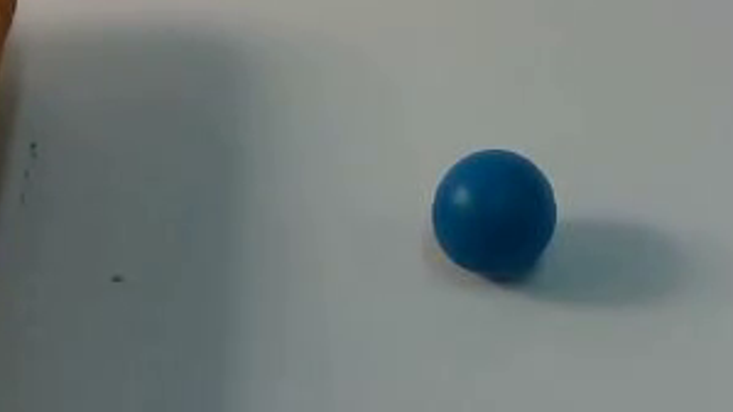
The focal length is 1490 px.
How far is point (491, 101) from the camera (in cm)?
58.0
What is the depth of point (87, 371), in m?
0.50
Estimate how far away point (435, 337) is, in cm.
50.2
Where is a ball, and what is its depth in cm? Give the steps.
Position in the image: (493, 212)
Endpoints: (468, 270), (519, 155)
Apparent size = √((519 - 468)² + (270 - 155)²) = 126 px
True size ≈ 4.2 cm
Distance from the camera = focal length · true size / apparent size = 1490 · 4.2 / 126 = 49.7 cm
